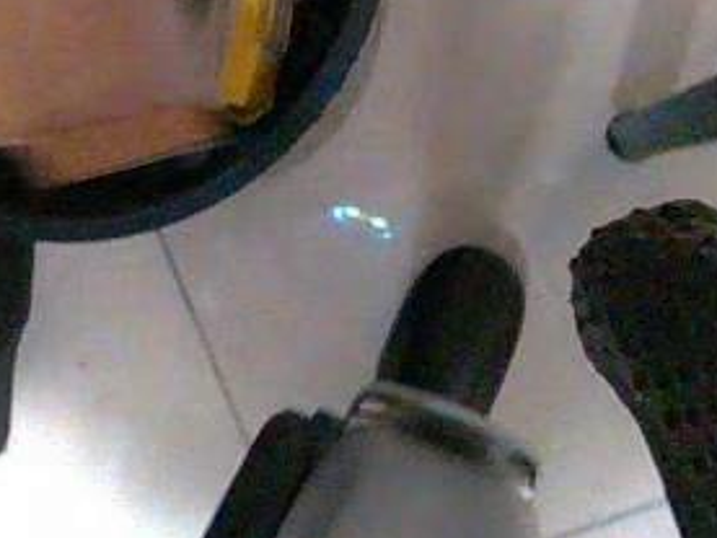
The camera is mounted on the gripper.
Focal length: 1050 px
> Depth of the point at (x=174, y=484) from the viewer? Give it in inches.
~25.7 in.
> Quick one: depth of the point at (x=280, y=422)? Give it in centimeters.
~29.6 cm.
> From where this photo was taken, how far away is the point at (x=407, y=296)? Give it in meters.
~0.619 m.
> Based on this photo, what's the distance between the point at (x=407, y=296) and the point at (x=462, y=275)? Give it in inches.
~1.4 in.
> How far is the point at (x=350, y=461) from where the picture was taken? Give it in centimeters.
~26.8 cm.
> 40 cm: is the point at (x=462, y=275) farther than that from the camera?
Yes.
